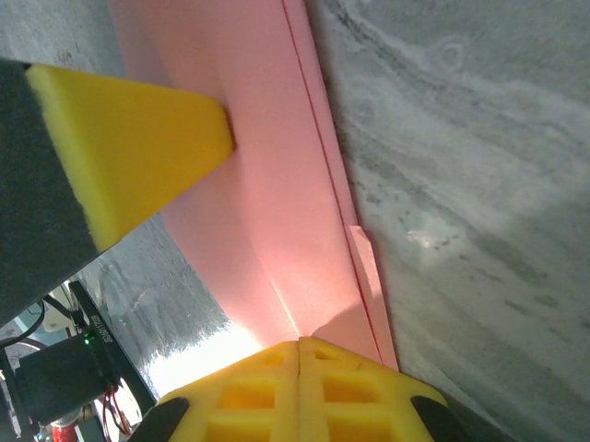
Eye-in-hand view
[request] Does the pink paper located at [259, 227] lie closer than 2 centimeters to the tips of the claw?
[reply] no
